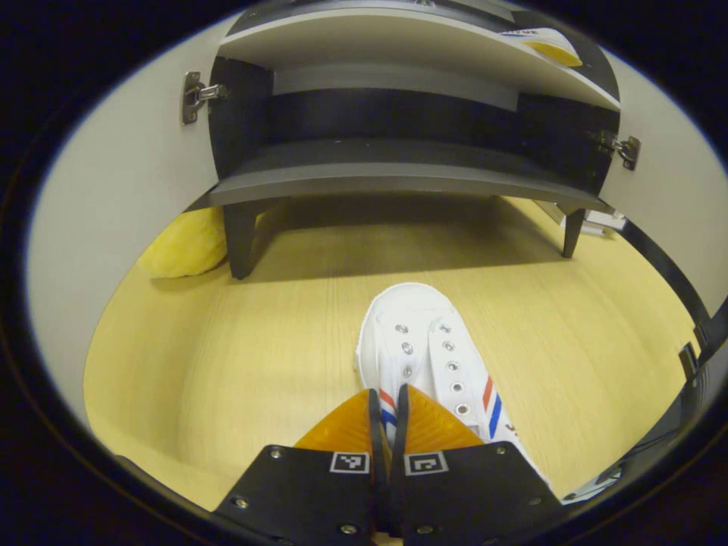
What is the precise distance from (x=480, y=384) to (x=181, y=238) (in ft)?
0.894

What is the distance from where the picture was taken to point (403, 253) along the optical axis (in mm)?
255

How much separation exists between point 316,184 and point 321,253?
0.119m

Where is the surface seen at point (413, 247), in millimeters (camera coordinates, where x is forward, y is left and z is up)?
(263, -55, 32)

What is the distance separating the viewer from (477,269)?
0.776 ft

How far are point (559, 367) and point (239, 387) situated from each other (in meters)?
0.261

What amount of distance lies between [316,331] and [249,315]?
65 millimetres

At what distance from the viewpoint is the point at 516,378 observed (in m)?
0.143

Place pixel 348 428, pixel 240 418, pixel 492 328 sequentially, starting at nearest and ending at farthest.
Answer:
pixel 348 428 < pixel 240 418 < pixel 492 328

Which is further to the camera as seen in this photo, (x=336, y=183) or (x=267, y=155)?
(x=267, y=155)

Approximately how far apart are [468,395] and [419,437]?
49 millimetres

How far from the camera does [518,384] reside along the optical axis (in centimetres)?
13.9

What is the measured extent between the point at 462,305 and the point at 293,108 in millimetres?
354

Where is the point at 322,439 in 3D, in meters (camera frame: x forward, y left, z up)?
(0.077, 0.019, -0.078)

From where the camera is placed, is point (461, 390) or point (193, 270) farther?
point (193, 270)

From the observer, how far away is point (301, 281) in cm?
22.7

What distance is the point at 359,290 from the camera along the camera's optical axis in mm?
218

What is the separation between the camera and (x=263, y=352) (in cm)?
17.0

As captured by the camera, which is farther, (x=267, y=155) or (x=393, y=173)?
(x=267, y=155)

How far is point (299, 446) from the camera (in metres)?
0.071

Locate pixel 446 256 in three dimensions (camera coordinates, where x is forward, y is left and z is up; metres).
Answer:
(0.252, -0.089, 0.020)

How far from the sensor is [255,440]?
0.114 metres

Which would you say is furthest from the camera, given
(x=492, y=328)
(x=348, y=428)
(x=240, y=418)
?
(x=492, y=328)
